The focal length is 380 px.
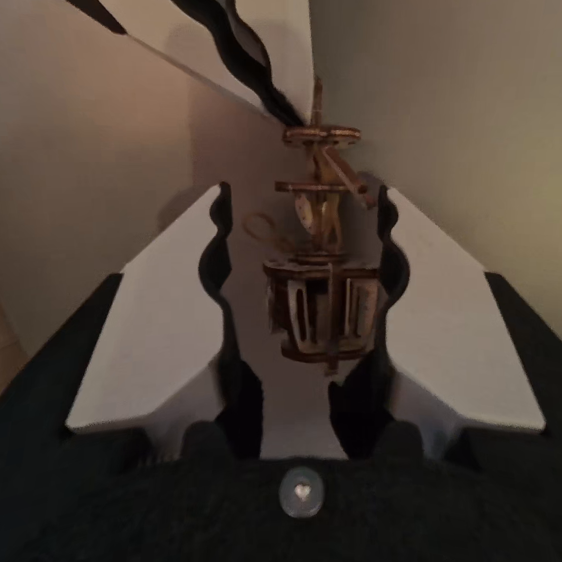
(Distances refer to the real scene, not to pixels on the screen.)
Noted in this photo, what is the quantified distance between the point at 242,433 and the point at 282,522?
0.574 feet

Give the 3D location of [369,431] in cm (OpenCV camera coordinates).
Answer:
(4.4, 7.0, 19.5)

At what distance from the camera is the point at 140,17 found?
0.343 feet

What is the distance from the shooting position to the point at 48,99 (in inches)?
7.49

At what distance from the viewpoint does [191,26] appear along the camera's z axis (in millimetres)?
105

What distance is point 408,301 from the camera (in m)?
0.083

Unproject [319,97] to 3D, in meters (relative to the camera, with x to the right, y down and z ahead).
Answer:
(0.016, -0.074, 0.141)

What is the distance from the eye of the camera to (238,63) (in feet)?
0.391

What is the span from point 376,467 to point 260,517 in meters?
0.016

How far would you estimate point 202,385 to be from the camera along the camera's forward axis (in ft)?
0.238

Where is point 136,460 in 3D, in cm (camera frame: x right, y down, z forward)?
(-2.2, 2.6, 6.5)

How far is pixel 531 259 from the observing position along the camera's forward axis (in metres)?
0.145

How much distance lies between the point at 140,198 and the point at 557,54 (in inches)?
7.37

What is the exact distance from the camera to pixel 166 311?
0.085 meters

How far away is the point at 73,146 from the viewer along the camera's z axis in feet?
0.639
